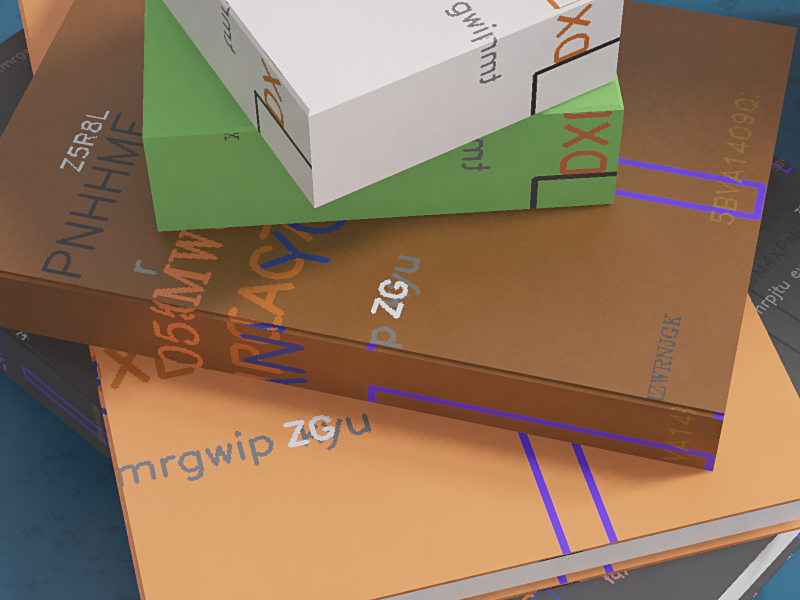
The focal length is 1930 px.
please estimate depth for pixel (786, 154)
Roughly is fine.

roughly 52 centimetres

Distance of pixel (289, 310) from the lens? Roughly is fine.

roughly 42 centimetres

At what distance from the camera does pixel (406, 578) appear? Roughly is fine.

roughly 40 centimetres

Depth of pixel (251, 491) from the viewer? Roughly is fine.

roughly 41 centimetres

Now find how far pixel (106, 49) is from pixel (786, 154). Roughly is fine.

roughly 19 centimetres

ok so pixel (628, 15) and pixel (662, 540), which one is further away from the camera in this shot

pixel (628, 15)

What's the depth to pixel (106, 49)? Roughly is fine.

roughly 47 centimetres

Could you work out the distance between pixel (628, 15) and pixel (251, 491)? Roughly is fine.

roughly 16 centimetres

